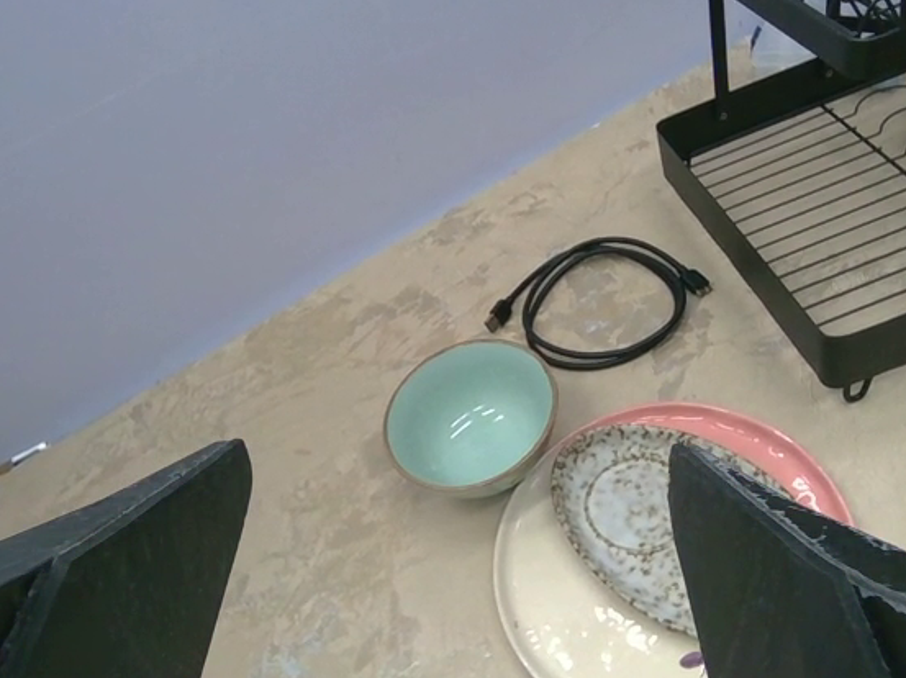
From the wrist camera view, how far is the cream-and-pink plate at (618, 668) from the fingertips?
About 0.294 meters.
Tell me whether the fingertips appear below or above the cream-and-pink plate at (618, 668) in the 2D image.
Above.
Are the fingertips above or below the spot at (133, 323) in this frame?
Below.
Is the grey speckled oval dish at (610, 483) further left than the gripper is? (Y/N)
N
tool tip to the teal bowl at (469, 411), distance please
0.356 meters.
